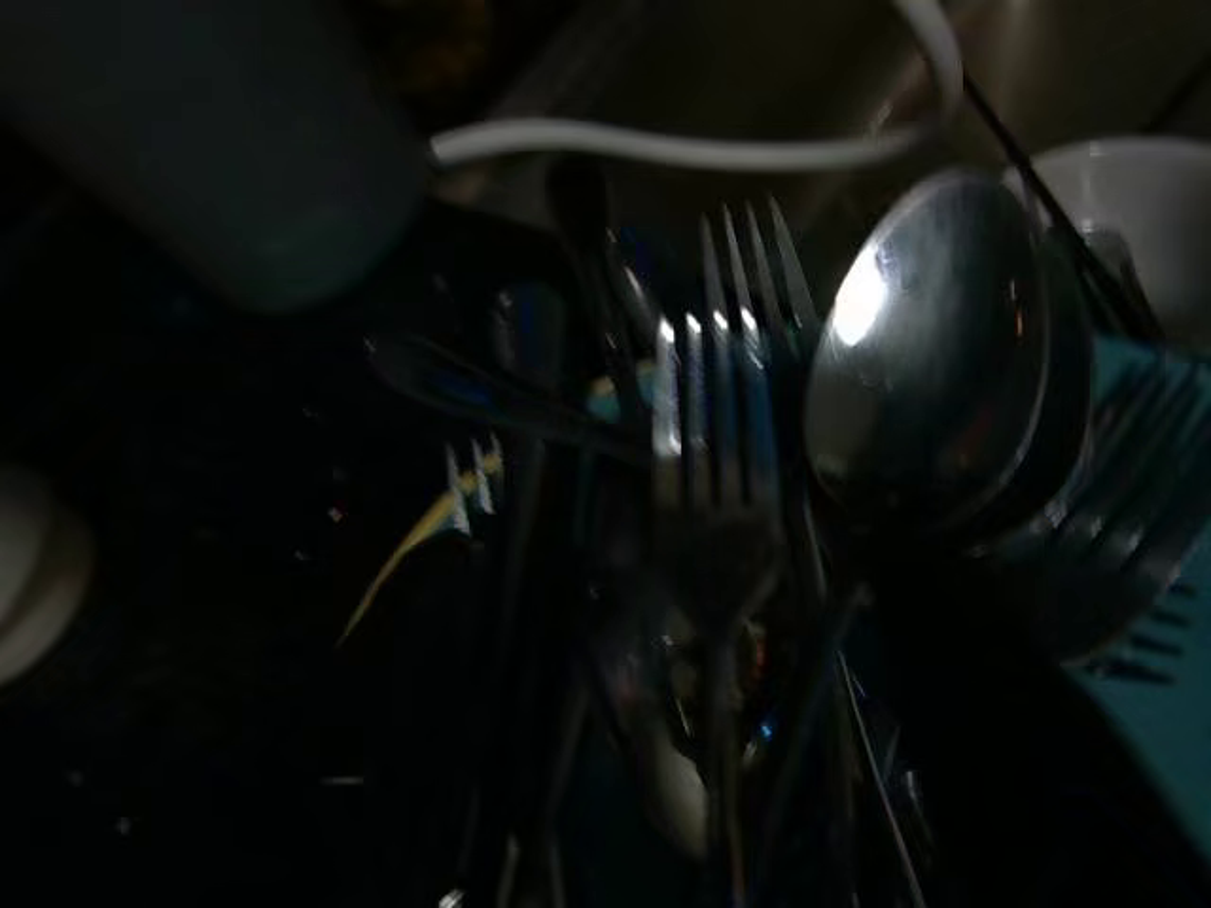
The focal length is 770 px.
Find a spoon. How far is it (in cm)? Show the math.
Position in the image: (928, 383)
Edges: (824, 331), (1046, 378)
Span in the image = √((1046 - 824)² + (378 - 331)²) = 227 px
Physical span ≈ 3.1 cm
Depth = focal length × physical span / span in the image = 770 × 3.1 / 227 = 10.5 cm
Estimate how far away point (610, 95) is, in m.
0.367
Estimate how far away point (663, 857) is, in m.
0.090
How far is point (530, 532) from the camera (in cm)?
10.4
